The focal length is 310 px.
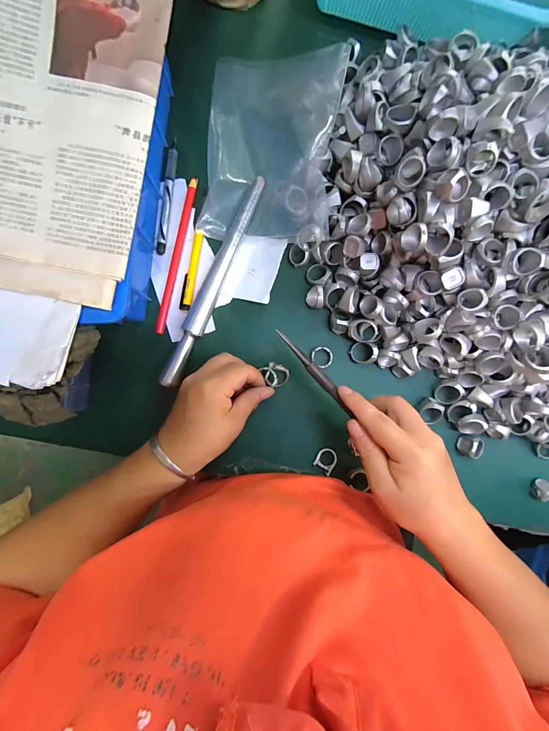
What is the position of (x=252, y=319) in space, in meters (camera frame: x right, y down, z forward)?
(-0.024, -0.051, 0.343)

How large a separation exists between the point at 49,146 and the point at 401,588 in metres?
0.411

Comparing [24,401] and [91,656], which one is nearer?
[91,656]

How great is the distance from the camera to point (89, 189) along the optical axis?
0.769ft

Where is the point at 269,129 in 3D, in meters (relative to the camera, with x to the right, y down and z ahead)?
(-0.005, -0.256, 0.339)

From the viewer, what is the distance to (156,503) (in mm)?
269

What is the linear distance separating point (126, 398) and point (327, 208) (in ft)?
0.984

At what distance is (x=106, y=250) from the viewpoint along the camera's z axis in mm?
237

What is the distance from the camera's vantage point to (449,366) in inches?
13.18

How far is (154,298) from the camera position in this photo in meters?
0.337

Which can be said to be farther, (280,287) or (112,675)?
(280,287)

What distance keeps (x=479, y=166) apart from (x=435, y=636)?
363 mm

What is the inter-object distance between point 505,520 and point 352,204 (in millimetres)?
391

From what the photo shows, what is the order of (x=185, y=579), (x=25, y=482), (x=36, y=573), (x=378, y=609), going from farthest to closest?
(x=25, y=482), (x=36, y=573), (x=378, y=609), (x=185, y=579)

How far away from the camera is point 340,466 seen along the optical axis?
33.8 centimetres

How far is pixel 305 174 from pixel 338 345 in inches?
7.07

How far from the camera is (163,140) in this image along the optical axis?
32.5cm

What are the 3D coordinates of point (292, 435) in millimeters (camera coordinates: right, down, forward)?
(20, 78, 346)

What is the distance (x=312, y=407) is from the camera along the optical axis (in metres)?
0.347

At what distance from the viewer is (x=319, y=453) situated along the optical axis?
34.1cm

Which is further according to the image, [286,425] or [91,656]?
[286,425]

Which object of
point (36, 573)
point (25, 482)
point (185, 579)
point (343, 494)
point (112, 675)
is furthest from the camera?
point (25, 482)

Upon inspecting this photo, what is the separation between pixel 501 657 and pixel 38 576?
0.323m
